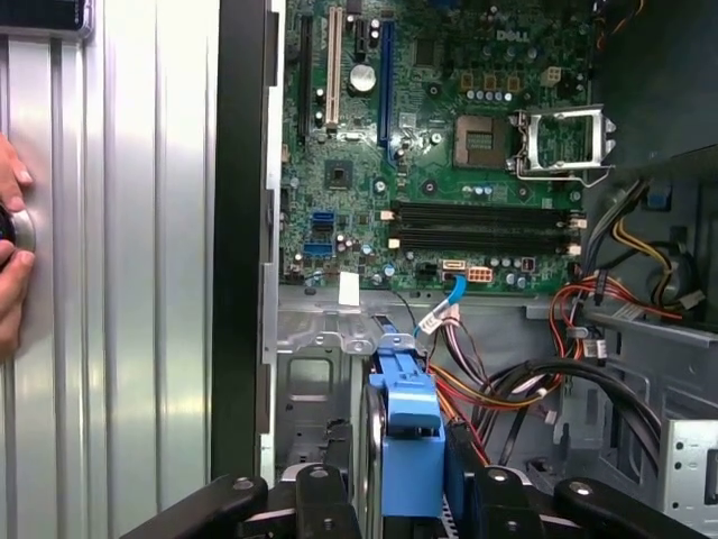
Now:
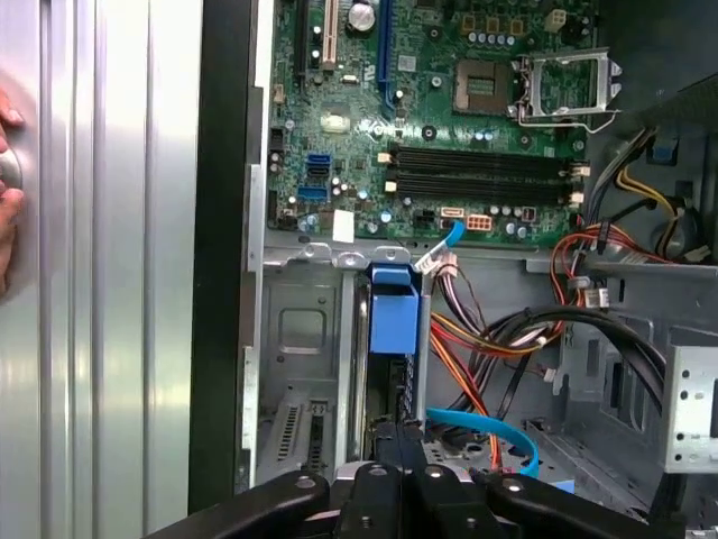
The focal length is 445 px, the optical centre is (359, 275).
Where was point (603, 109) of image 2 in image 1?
[598, 164]
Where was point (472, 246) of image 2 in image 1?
[474, 294]
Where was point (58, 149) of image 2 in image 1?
[70, 208]
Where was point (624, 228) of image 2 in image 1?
[620, 279]
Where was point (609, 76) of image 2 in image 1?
[604, 133]
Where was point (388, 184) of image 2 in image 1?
[391, 242]
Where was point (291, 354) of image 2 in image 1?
[299, 401]
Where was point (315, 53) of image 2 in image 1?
[319, 114]
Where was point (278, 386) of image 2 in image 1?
[288, 434]
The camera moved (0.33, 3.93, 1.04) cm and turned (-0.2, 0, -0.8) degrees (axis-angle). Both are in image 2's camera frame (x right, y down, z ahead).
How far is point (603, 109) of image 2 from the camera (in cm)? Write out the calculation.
Same point in image 1: (598, 164)
Lens distortion: small
With the camera's turn undone = (598, 164) rotated by (0.2, 0, 0.8) degrees = (600, 166)
Disparity in y = 166 - 109 = 57 px
Pixels from centre = 166 - 275 = -109 px
Depth = (focal length × move down - pixels from centre × move ahead) / disparity = (445 × 3.93 - (-109) × 1.04) / 57 = (1748.85 - (-113.36)) / 57 = 1862.21 / 57 = 32.7 cm
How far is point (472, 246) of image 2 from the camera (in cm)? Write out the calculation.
Same point in image 1: (474, 294)
Lens distortion: small
With the camera's turn undone = (474, 294) rotated by (0.2, 0, 0.8) degrees = (474, 294)
Disparity in y = 294 - 246 = 48 px
Pixels from centre = 294 - 275 = 19 px
Depth = (focal length × move down - pixels from centre × move ahead) / disparity = (445 × 3.93 - 19 × 1.04) / 48 = (1748.85 - 19.76) / 48 = 1729.09 / 48 = 36.0 cm
